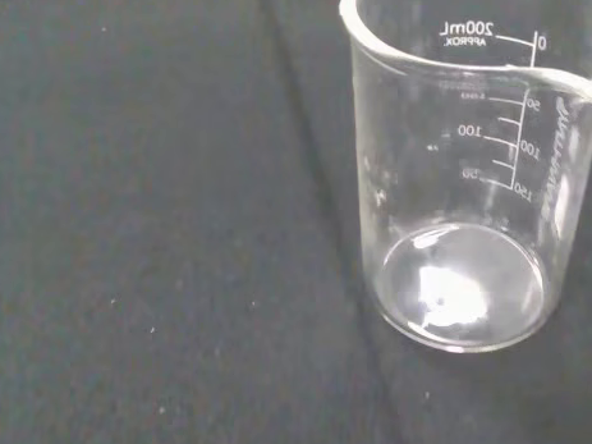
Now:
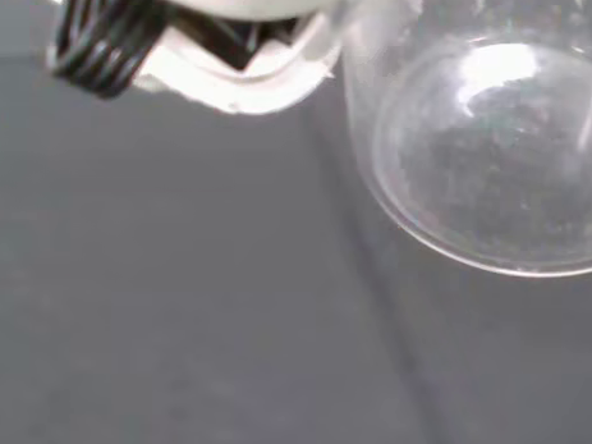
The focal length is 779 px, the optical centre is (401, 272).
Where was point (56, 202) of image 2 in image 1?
[59, 109]
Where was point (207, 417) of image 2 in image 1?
[177, 272]
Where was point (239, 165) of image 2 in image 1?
[211, 76]
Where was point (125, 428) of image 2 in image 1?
[114, 279]
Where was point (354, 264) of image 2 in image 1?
[302, 157]
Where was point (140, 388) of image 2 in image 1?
[125, 251]
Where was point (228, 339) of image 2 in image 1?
[195, 215]
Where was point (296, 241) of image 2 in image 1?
[255, 138]
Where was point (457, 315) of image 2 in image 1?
hidden
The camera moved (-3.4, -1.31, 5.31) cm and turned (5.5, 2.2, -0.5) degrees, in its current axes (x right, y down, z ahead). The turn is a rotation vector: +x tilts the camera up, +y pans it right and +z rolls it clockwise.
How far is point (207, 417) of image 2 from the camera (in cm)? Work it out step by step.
Same point in image 1: (177, 272)
Lens distortion: small
Corrected for the turn = (177, 272) rotated by (-5.5, -2.2, 0.5) degrees = (143, 345)
Disparity in y = 345 − 417 = -72 px
Pixels from centre = 345 − 272 = 73 px
Depth = (focal length × move down − pixels from centre × move ahead) / disparity = (779 × (-1.31) − 73 × 5.31) / (-72) = (-1020.49 − 387.63) / (-72) = -1408.12 / (-72) = 19.6 cm
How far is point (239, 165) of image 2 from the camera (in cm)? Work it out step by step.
Same point in image 1: (211, 76)
Lens distortion: small
Corrected for the turn = (211, 76) rotated by (-5.5, -2.2, 0.5) degrees = (184, 151)
Disparity in x = 184 − 239 = -55 px
Pixels from centre = 184 − 401 = -217 px
Depth = (focal length × move right − pixels from centre × move ahead) / disparity = (779 × (-3.4) − (-217) × 5.31) / (-55) = (-2648.6 − (-1152.27)) / (-55) = -1496.33 / (-55) = 27.2 cm
